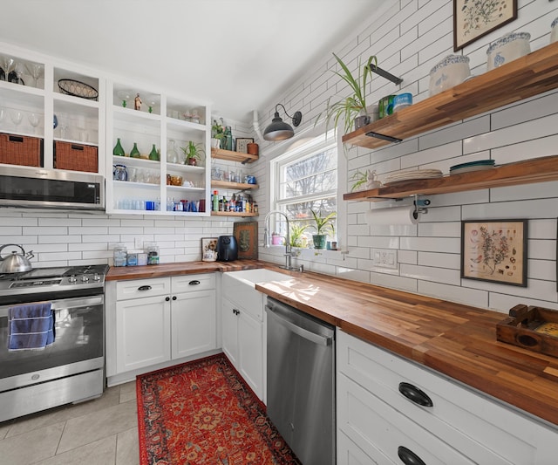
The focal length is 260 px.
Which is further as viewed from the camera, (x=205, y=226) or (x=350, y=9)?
(x=205, y=226)

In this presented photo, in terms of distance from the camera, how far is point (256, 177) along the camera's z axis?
10.6 feet

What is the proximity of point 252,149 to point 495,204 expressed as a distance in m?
2.50

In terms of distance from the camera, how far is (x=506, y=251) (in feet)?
3.69

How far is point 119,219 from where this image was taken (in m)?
2.63

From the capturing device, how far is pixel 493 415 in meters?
0.64

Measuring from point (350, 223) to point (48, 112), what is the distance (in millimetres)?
2620

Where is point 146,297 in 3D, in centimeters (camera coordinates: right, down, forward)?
(-115, 56, 221)

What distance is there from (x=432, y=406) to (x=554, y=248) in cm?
80

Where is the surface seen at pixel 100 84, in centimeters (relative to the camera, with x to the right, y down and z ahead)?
(-161, -134, 232)

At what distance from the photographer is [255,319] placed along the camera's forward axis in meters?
1.82

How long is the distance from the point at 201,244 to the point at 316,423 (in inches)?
90.0

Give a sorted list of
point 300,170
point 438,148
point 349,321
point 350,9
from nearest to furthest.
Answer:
point 349,321
point 438,148
point 350,9
point 300,170

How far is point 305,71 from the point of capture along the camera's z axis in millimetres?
2312

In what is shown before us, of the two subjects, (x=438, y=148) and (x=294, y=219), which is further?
(x=294, y=219)

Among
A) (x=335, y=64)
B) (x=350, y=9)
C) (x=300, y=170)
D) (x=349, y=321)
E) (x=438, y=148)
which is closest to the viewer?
(x=349, y=321)

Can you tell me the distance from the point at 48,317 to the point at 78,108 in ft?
6.06

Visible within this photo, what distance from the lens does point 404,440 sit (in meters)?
0.86

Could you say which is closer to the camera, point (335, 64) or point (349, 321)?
point (349, 321)

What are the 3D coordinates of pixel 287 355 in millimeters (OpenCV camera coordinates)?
(47, 691, 1441)

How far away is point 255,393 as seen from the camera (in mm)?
1844

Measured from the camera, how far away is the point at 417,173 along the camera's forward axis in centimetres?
120

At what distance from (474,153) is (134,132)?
2.96 meters
